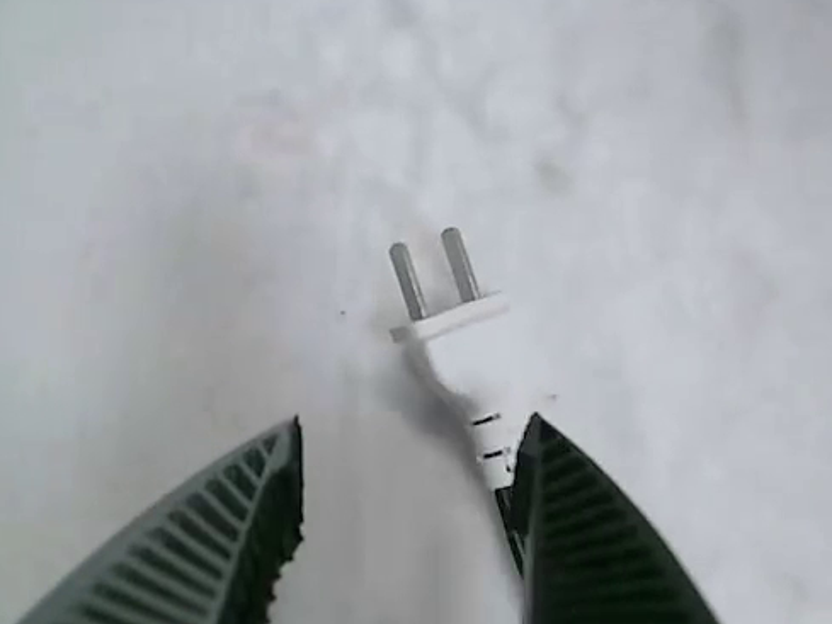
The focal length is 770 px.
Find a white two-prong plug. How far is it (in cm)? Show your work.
Location: (458, 346)
Edge pixels: (424, 383), (505, 330)
Size in pixels = sqrt((505 - 424)^2 + (383 - 330)^2) = 97 px
True size ≈ 1.8 cm
Distance from the camera = focal length * true size / size in pixels = 770 * 1.8 / 97 = 14.3 cm
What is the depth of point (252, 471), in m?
0.113
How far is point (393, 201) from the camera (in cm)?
16.2
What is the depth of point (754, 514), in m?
0.129
